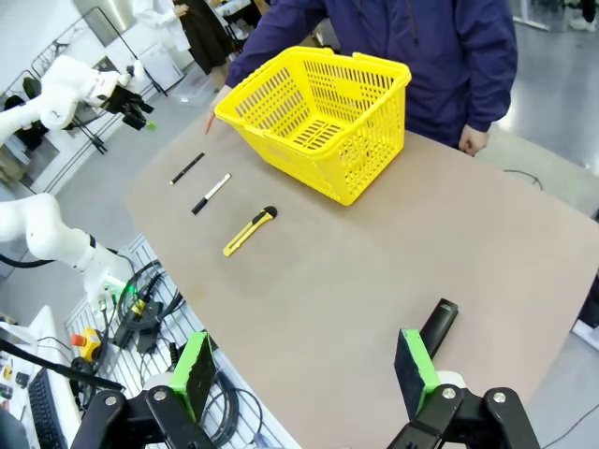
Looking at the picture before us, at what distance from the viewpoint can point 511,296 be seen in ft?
1.47

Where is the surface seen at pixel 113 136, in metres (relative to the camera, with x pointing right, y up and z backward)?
(-2.273, 1.179, -3.624)

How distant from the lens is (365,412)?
44.2 centimetres

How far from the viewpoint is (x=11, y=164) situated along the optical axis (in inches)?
108.83

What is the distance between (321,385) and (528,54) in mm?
2815

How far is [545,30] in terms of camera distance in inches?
80.83

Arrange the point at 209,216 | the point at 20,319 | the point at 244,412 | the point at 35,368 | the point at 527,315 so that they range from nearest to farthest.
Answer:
the point at 527,315 → the point at 244,412 → the point at 209,216 → the point at 35,368 → the point at 20,319

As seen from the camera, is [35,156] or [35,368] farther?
[35,156]

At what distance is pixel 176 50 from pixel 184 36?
204.5cm

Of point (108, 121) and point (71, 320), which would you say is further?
point (108, 121)

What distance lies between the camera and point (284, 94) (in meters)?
0.77

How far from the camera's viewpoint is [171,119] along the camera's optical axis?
317.2 cm

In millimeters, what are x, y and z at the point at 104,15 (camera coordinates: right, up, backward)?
(-2233, 2484, -2859)

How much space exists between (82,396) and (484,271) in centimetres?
111.3

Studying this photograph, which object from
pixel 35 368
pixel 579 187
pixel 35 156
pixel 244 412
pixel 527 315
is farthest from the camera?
pixel 35 156

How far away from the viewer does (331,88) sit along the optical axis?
72.5 cm

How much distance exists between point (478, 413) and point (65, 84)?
902mm

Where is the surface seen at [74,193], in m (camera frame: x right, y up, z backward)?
(-2.575, 0.450, -3.285)

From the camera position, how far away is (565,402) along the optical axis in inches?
35.39

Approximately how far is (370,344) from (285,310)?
0.536 ft

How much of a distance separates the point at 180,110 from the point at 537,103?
10.411 ft

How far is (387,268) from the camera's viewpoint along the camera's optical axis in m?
0.56

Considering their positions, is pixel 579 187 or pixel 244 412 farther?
pixel 579 187
